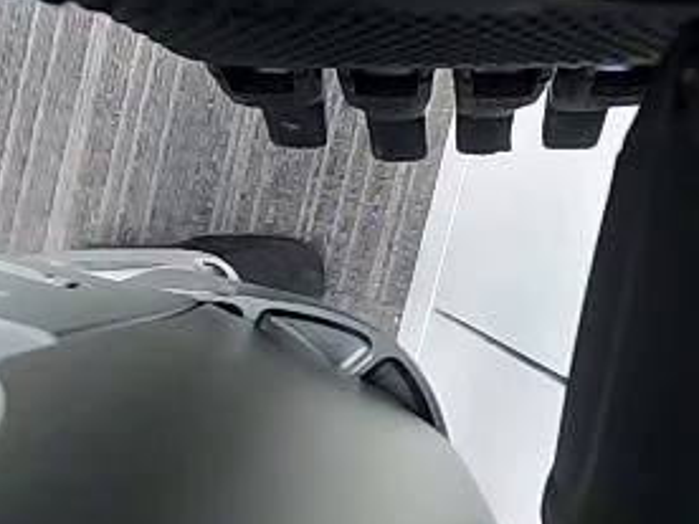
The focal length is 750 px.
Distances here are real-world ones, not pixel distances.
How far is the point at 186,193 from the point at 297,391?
20.64 inches

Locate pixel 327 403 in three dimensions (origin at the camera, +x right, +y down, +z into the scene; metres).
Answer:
(-0.003, 0.018, 0.098)

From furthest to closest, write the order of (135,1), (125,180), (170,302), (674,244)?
(125,180) → (170,302) → (135,1) → (674,244)

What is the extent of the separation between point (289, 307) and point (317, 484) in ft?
0.361

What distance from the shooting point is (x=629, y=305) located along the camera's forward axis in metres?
0.060

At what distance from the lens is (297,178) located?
1.994 ft

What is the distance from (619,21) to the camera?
0.068 metres

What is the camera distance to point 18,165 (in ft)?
1.940

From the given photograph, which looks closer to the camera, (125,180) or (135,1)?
(135,1)

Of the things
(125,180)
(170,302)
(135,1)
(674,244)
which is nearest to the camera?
(674,244)

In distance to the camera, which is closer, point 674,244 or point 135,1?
point 674,244

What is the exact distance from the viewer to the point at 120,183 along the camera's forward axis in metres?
0.599

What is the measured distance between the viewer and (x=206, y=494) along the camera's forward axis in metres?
0.076

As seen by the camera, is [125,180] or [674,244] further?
[125,180]

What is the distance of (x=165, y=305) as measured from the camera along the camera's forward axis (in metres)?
0.170

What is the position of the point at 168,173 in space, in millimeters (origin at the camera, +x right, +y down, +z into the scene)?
(-138, -69, 601)

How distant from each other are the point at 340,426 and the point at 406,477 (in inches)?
0.41

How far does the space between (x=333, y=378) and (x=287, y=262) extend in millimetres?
488

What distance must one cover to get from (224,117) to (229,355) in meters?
0.516

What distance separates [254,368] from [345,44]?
0.142 feet

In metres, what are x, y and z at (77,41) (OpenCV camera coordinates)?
(-0.199, -0.163, 0.584)

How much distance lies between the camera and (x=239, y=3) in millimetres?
74

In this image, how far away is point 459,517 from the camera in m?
0.085
